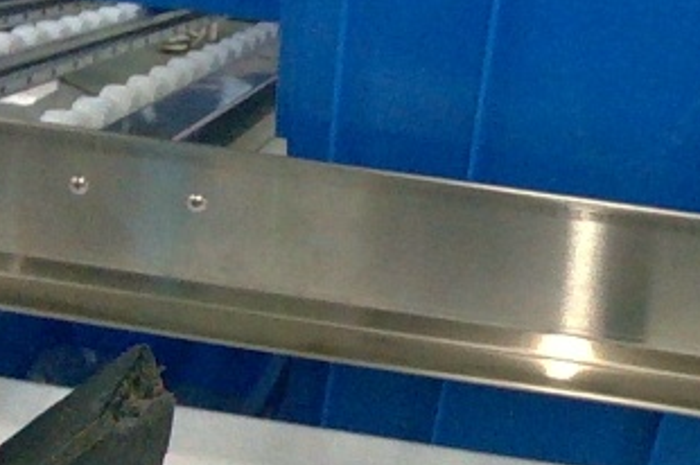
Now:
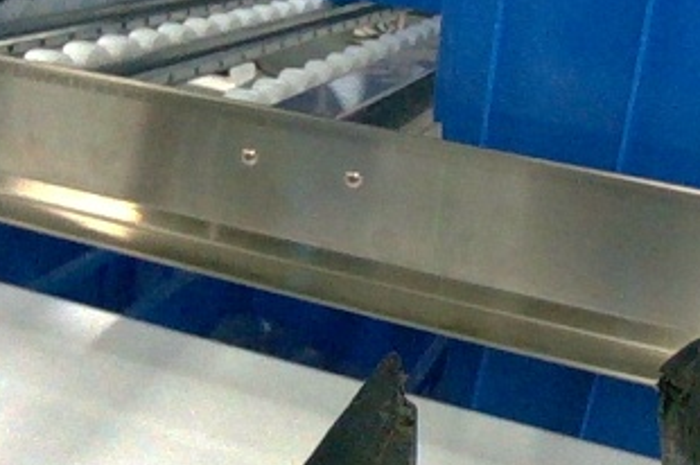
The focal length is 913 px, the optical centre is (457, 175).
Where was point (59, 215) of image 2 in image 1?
out of view
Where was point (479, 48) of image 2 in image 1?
[322, 61]
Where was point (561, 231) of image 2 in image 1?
[415, 243]
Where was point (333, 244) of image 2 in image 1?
[175, 272]
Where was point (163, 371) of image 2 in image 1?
out of view
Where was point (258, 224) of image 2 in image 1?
[90, 256]
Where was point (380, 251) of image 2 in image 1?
[227, 276]
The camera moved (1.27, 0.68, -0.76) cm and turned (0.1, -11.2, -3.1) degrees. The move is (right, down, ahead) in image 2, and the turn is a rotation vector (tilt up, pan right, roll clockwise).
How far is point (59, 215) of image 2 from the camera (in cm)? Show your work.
In image 1: out of view, so can't triangulate
Depth ~ 50.6 cm
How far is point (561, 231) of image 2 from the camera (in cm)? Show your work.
In image 1: (415, 243)
Lens distortion: small
Corrected for the turn = (415, 243) rotated by (-0.1, 11.2, 3.1) degrees = (591, 248)
Shift in x = 591 - 561 = 30 px
Pixels from centre = 591 - 457 = 134 px
Depth = (focal length * move right - pixels from centre * move ahead) / shift = (913 * 1.27 - 134 * (-0.76)) / 30 = (1159.51 - (-101.84)) / 30 = 1261.35 / 30 = 42.0 cm
